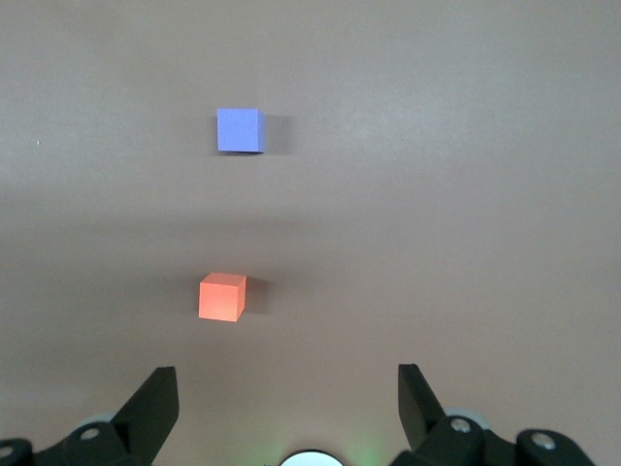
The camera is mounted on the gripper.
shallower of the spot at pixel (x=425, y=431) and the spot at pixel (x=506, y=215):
the spot at pixel (x=425, y=431)
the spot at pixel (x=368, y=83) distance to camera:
58.2 centimeters
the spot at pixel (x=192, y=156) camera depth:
61.4 centimeters
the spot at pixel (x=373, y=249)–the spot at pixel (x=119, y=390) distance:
54.4 centimeters
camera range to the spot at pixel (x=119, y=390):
70.4 centimeters
